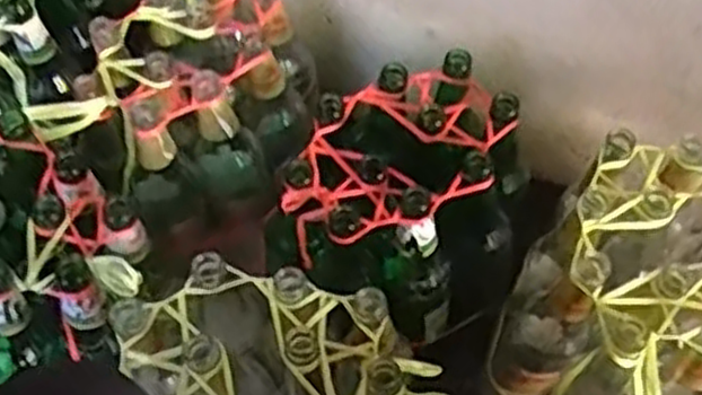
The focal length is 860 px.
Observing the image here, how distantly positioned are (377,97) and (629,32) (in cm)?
24.5

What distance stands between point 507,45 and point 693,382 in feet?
1.243

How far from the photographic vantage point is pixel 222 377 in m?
0.659

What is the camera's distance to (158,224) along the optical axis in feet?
2.989

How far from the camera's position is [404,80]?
78.7 centimetres

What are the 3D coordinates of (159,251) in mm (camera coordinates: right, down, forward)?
(-203, 57, 931)

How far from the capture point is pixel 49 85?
0.921 meters

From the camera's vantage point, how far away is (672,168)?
30.37 inches

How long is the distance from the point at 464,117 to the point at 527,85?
12.0cm

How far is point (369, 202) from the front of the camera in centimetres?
74.0

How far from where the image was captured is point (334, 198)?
0.744m

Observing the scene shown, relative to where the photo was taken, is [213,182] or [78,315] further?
[213,182]

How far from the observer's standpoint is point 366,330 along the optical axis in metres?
0.670

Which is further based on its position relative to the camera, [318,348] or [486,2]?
[486,2]

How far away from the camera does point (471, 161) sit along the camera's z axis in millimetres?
742

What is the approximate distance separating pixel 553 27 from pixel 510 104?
12.5 centimetres

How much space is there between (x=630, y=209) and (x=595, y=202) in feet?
0.102

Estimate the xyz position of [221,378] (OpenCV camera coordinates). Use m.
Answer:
(-0.097, 0.137, 0.659)

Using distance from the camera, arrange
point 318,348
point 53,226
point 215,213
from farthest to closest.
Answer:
1. point 215,213
2. point 53,226
3. point 318,348

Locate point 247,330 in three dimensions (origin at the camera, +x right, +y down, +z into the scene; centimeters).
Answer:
(-9.2, 11.9, 78.1)

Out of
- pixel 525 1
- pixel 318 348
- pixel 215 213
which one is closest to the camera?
pixel 318 348

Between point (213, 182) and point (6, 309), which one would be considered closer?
point (6, 309)

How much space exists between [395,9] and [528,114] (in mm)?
181
